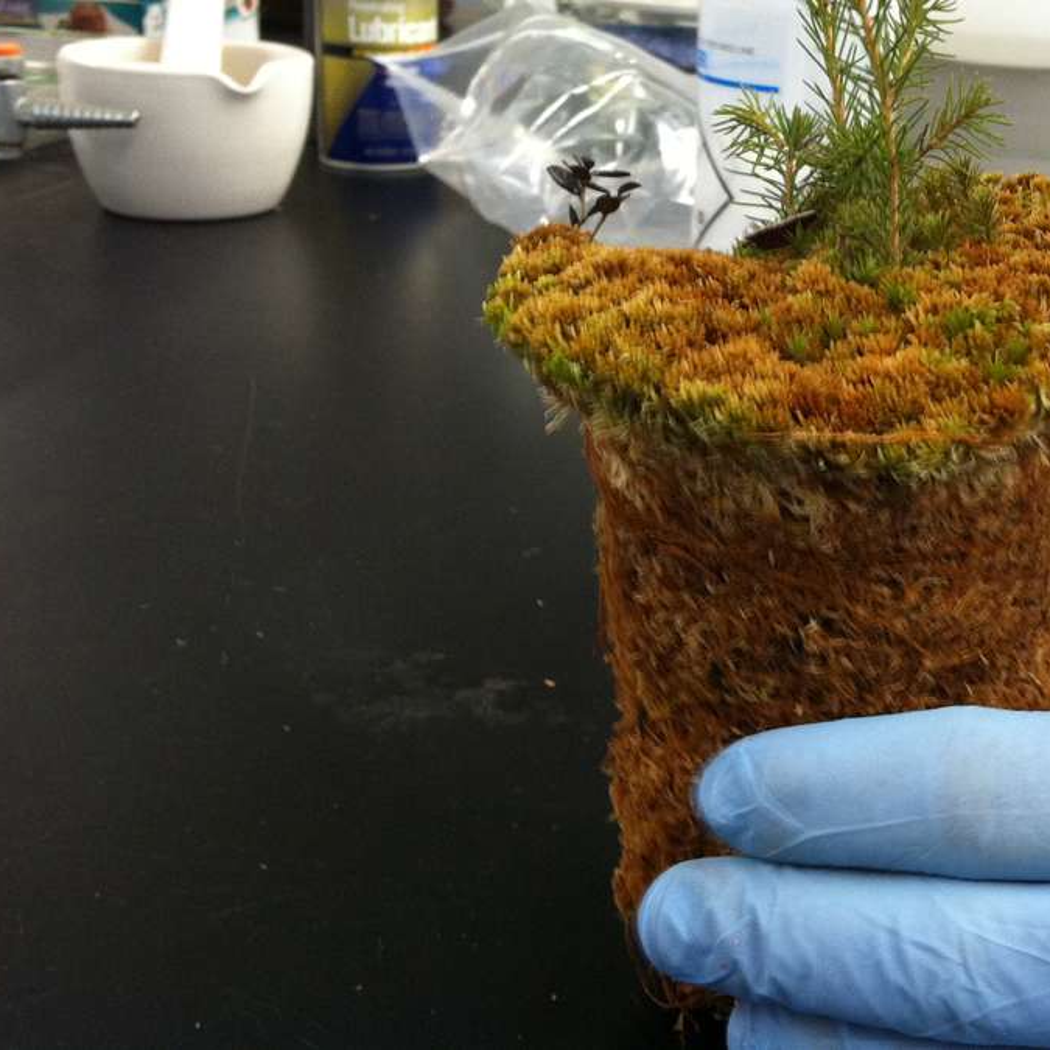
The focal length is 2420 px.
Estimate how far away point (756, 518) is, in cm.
80.2
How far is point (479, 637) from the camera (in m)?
0.948
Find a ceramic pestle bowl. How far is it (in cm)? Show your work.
Location: (190, 128)
Opposite edges: (64, 100), (304, 136)
Size in pixels = √((304 − 64)² + (136 − 100)²) = 243 px
Physical size ≈ 12.4 cm
Distance from the camera = focal length × physical size ÷ size in pixels = 2420 × 12.4 ÷ 243 = 123.5 cm
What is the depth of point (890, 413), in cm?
79.4
